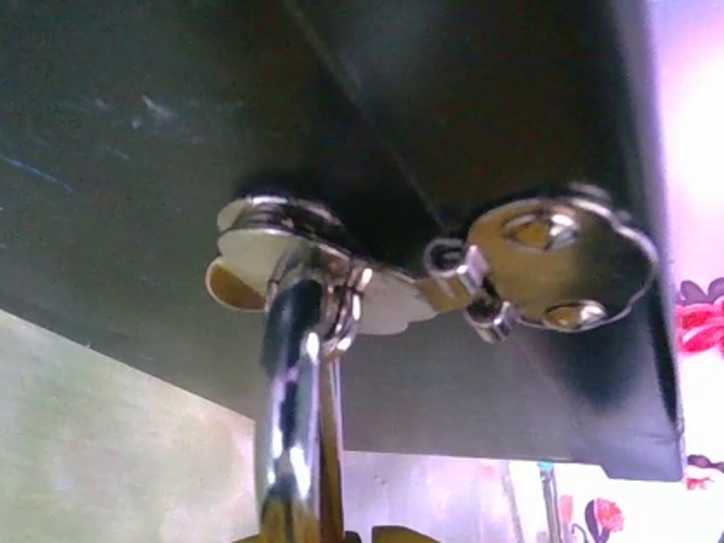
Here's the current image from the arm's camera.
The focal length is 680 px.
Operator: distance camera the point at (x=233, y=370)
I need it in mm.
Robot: About 116 millimetres
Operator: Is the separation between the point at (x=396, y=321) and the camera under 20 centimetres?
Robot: Yep
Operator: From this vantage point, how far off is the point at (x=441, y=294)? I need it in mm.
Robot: About 72 millimetres
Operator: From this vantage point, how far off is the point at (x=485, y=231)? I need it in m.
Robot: About 0.062 metres
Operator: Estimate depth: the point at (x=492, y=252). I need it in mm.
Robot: About 64 millimetres
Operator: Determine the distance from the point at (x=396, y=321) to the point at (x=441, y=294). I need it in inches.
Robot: About 0.3 inches
